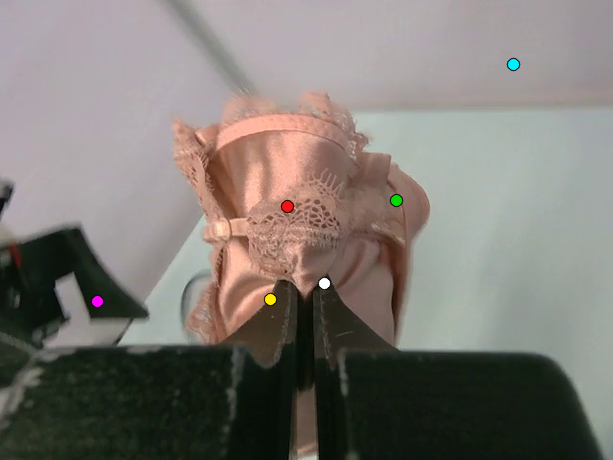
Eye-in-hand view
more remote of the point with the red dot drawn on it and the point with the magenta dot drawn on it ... the point with the magenta dot drawn on it
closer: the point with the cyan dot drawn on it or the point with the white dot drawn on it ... the point with the white dot drawn on it
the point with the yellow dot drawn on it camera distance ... 105 millimetres
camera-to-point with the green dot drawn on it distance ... 161 millimetres
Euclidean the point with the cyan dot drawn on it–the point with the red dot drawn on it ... 595 millimetres
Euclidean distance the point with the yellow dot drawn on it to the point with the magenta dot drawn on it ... 334 millimetres
